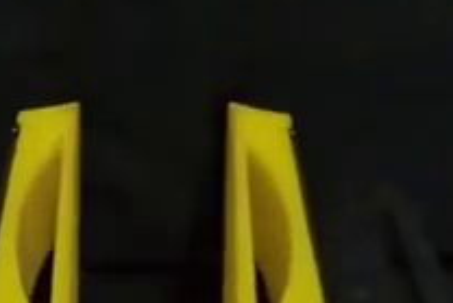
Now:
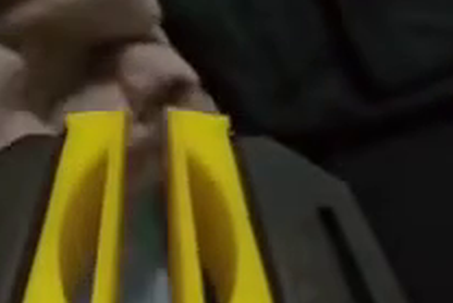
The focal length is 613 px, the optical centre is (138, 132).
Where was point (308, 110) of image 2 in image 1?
out of view
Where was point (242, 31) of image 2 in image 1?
out of view
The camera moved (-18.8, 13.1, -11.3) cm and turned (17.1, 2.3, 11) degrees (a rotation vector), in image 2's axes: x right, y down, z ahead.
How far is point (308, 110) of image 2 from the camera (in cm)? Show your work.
Same point in image 1: out of view, so can't triangulate
Depth: about 25.3 cm
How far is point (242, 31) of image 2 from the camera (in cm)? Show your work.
Same point in image 1: out of view, so can't triangulate
Depth: about 26.9 cm
